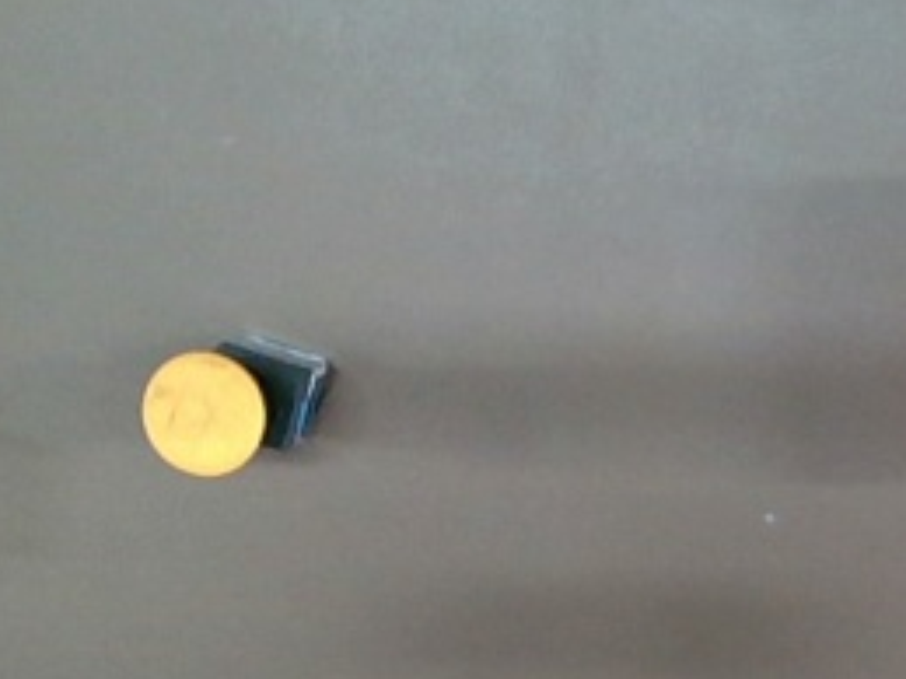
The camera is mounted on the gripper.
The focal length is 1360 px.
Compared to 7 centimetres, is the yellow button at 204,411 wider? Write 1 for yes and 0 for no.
0
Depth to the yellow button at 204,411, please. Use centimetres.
41.9 centimetres
